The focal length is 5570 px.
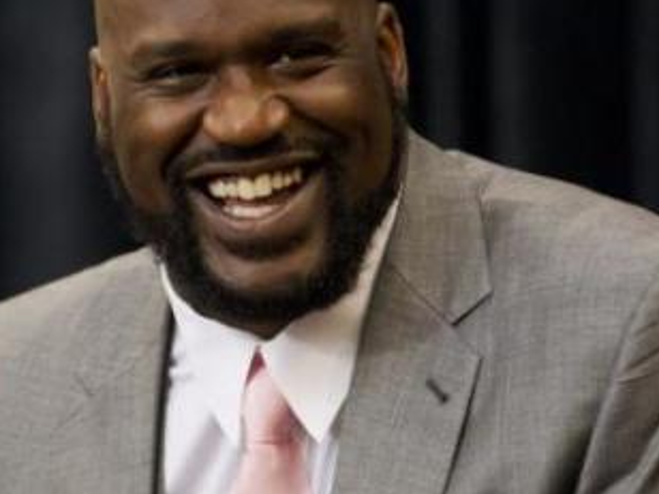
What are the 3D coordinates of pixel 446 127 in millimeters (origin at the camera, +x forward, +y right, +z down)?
(7453, 156, -160)

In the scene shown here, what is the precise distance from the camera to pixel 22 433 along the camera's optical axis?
6.15 meters

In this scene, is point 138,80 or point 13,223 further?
point 13,223

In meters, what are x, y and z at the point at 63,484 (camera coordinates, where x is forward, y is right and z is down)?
(6.00, -0.29, 0.26)

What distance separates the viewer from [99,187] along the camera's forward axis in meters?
7.97

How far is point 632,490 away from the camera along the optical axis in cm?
525

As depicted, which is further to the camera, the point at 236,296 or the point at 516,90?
the point at 516,90

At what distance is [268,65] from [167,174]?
21 cm

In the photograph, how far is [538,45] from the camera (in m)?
7.28

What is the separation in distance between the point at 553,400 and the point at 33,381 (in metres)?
0.98

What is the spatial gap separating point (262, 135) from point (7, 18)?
2.59 metres

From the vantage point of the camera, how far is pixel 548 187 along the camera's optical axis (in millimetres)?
5899

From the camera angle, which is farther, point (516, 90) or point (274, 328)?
point (516, 90)

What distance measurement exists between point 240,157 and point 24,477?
653 mm

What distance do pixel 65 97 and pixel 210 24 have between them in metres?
2.48

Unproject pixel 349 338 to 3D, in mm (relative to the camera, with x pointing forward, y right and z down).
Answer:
(5805, 21, 96)

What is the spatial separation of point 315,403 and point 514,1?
5.42ft

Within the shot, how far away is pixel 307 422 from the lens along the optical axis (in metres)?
5.69

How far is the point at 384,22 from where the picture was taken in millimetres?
5850

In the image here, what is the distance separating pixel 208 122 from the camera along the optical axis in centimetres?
560

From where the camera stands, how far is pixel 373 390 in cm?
562
